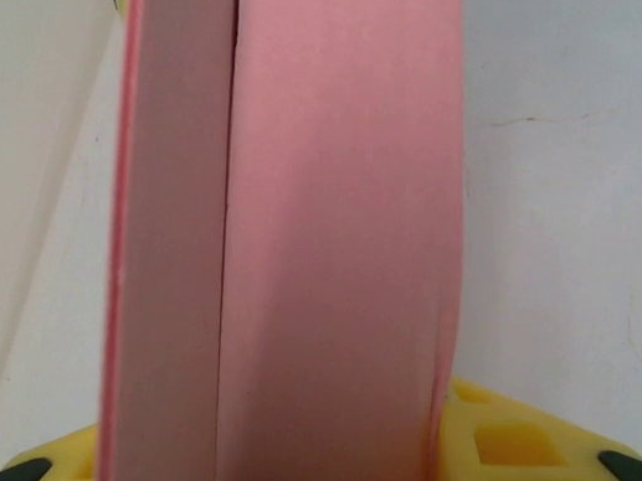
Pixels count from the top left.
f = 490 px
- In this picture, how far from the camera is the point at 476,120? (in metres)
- The depth is 0.240 m.
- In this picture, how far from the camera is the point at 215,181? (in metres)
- The depth is 0.066 m.
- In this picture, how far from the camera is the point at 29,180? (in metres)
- The depth is 0.528 m.
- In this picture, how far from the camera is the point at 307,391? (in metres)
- The depth is 0.067 m.
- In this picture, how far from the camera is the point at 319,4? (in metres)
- The depth is 0.070 m.
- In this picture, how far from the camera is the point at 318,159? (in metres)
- The depth is 0.069 m.
